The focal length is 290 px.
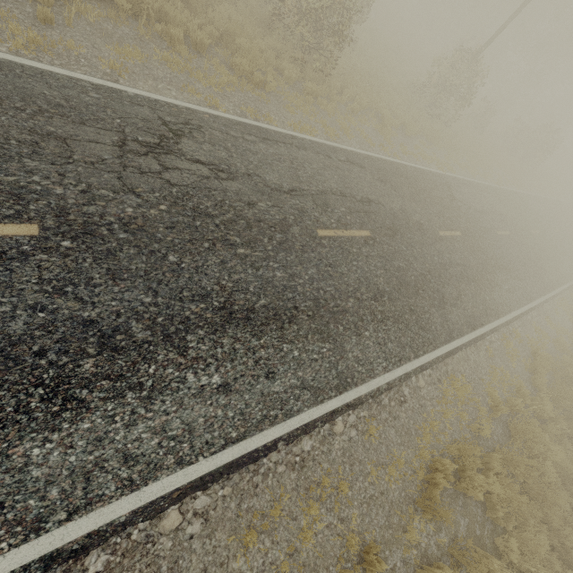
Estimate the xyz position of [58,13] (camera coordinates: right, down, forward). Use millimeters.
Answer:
(-4905, -5869, 6168)

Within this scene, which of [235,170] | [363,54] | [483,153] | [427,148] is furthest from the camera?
[483,153]

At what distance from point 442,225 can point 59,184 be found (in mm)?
11594

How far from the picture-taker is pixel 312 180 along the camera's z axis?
25.8ft

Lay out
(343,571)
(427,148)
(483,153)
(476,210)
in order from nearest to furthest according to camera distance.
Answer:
(343,571) → (476,210) → (427,148) → (483,153)

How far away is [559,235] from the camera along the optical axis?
21031 millimetres

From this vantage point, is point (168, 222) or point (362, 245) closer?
point (168, 222)

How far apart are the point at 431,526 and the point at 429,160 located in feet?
48.5

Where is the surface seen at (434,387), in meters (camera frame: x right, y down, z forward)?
(3.69, 2.51, 7.13)

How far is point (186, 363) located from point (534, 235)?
21475 mm

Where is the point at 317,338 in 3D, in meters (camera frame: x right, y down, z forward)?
(0.61, 1.03, 5.62)

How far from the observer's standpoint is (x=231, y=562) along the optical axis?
3.66 meters

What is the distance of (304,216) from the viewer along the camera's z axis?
6.98 metres

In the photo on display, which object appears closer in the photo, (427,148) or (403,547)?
(403,547)

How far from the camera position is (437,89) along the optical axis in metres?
16.5

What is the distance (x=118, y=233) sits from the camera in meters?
4.45

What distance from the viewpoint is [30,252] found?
3.75 metres

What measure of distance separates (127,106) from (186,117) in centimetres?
121

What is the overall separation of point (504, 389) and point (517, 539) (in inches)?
144

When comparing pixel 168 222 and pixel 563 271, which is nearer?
pixel 168 222

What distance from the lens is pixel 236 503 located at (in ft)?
13.0

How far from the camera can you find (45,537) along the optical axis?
2.87 metres
